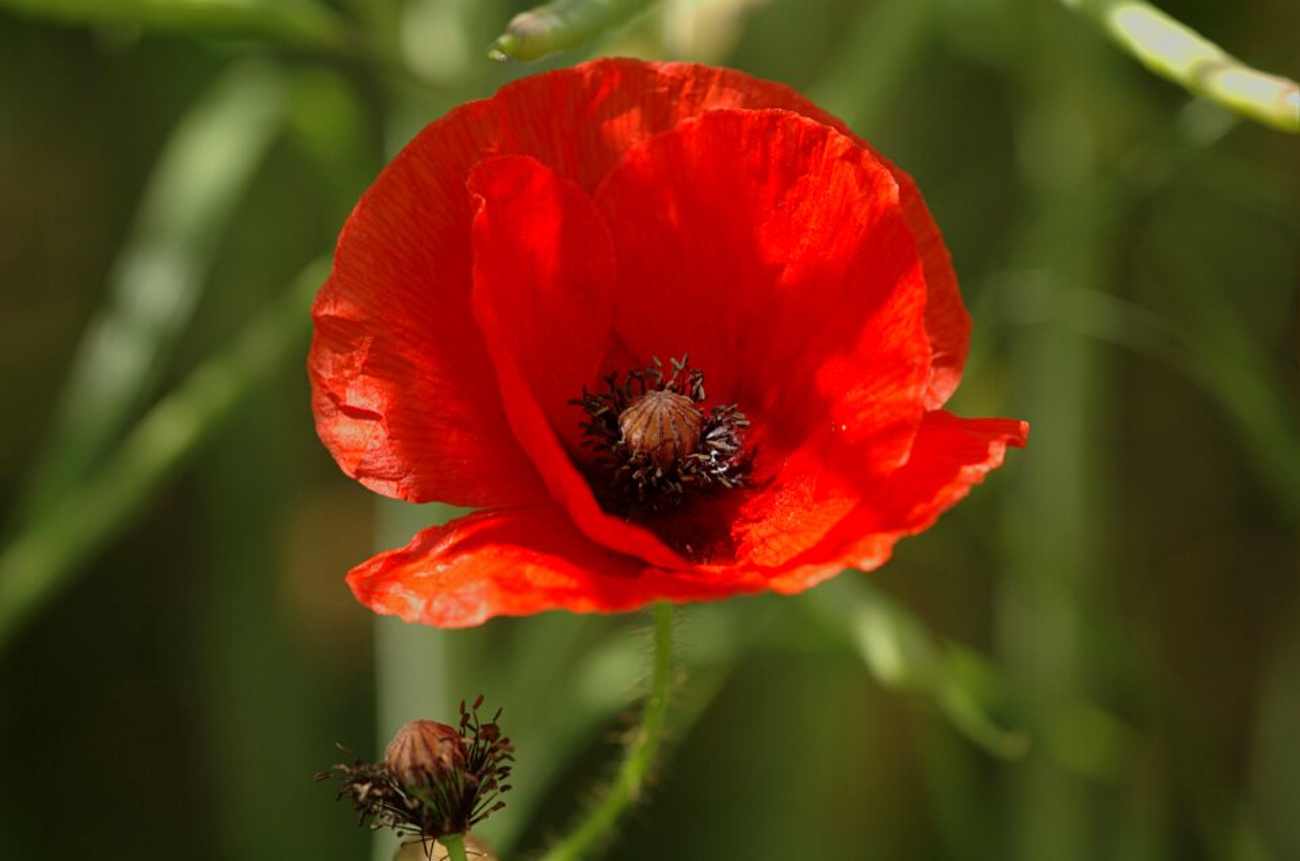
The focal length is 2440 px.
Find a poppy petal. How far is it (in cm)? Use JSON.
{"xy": [688, 91], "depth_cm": 25.1}
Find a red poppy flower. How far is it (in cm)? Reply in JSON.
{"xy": [596, 341], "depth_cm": 26.5}
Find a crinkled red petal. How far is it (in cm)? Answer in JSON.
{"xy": [608, 580], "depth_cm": 22.9}
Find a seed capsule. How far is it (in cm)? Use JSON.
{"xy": [424, 753], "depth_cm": 23.6}
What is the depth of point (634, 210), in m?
0.256
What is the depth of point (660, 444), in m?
0.260
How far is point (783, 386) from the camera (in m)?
0.260
